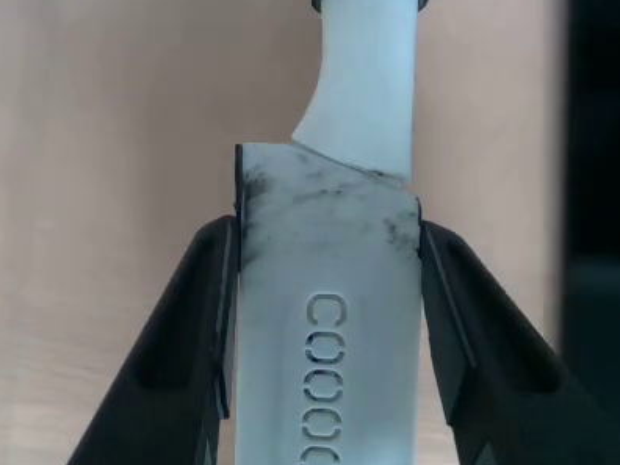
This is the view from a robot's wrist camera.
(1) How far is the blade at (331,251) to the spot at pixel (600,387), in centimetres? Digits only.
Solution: 15.4
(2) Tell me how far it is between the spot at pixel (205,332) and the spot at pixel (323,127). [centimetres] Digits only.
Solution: 5.7
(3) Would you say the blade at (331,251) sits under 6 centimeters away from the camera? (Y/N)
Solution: N
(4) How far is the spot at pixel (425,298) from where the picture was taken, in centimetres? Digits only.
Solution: 11.8
